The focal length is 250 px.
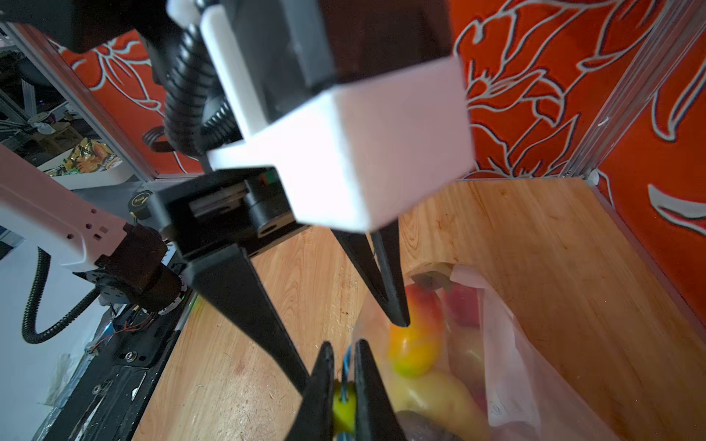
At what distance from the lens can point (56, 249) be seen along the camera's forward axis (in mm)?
282

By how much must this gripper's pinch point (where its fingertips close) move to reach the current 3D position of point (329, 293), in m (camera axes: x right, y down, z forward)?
(-0.024, 0.073, 0.309)

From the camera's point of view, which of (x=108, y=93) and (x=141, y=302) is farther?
(x=108, y=93)

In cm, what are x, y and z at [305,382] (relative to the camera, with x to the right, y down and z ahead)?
(-1.7, 6.9, 10.7)

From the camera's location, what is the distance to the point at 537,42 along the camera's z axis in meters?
0.387

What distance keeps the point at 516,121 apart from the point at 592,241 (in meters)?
0.234

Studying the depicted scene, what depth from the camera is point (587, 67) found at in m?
0.404

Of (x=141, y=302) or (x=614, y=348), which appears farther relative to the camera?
(x=141, y=302)

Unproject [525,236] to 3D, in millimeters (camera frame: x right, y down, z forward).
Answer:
(310, 38, 424)

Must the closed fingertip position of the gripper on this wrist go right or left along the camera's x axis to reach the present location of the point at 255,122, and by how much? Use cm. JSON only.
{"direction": "left", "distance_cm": 1.8}

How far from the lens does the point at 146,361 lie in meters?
0.367

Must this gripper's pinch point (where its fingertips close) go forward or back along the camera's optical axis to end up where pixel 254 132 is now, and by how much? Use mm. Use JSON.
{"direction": "back", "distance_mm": 40}

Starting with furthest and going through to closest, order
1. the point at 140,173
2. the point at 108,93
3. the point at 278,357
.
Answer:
the point at 140,173 → the point at 108,93 → the point at 278,357

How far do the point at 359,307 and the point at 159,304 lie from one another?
31.7 cm

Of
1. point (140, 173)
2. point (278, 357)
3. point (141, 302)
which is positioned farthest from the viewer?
point (140, 173)

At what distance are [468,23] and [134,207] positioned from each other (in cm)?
74.4

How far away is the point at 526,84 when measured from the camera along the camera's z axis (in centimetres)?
43.0

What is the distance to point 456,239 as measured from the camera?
1.432 ft

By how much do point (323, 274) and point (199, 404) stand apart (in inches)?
9.13

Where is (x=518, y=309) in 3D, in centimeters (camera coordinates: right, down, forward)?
(24.8, 13.0, 35.2)

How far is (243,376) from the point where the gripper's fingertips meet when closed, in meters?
0.330

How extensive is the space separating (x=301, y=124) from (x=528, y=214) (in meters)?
0.534

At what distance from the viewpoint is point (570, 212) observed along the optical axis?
442 mm

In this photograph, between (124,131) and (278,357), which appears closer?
(278,357)

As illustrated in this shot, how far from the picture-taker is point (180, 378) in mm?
352

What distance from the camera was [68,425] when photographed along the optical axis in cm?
33.2

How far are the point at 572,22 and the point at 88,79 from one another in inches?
34.41
